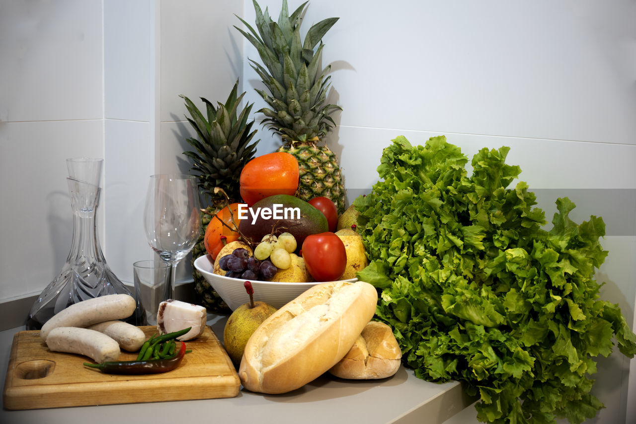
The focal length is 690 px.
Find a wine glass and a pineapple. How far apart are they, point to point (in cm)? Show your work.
Wine glass: pixel (172, 219), depth ≈ 94.3 cm
Pineapple: pixel (218, 167), depth ≈ 111.8 cm
Difference across the image ≈ 9.0 cm
Depth difference = 111.8 - 94.3 = 17.5 cm
Distance = sqrt(difference across the image^2 + depth difference^2) = sqrt(9.0^2 + 17.5^2) = 19.7 cm
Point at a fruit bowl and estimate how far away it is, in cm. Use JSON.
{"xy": [260, 287], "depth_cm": 91.1}
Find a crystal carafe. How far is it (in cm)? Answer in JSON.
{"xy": [83, 250], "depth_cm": 98.9}
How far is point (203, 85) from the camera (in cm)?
117.4
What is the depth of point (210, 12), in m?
1.17
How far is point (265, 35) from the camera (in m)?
1.14
